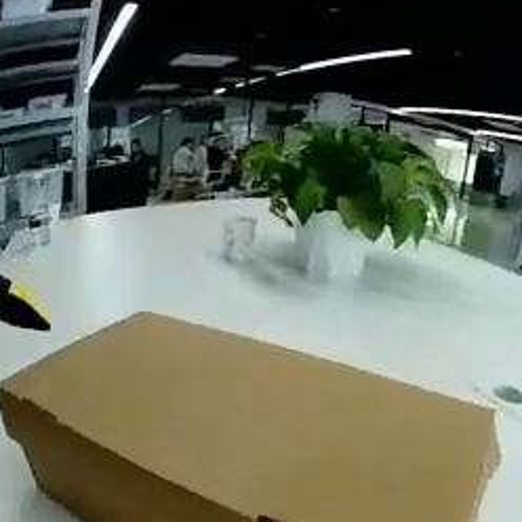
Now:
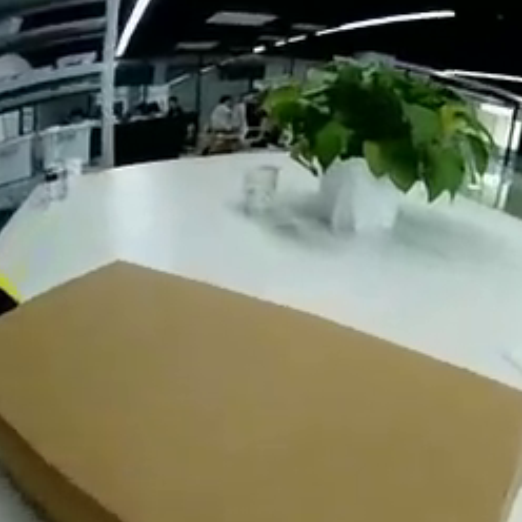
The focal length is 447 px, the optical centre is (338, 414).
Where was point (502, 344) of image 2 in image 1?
[465, 375]
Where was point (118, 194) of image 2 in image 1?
[102, 242]
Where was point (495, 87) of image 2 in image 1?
[449, 122]
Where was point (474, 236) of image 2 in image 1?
[436, 278]
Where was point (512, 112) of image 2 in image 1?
[466, 146]
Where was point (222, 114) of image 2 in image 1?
[183, 157]
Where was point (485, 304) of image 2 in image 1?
[449, 340]
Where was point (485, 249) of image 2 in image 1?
[446, 289]
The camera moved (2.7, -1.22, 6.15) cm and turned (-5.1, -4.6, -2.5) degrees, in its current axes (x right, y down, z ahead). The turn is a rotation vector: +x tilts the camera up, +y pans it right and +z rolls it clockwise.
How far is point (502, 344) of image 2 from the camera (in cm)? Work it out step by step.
Same point in image 1: (465, 375)
Lens distortion: too large to triangulate
Depth by eye ≈ 43.7 cm
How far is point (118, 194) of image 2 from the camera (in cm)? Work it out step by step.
Same point in image 1: (102, 242)
Lens distortion: too large to triangulate
Depth by eye ≈ 89.6 cm
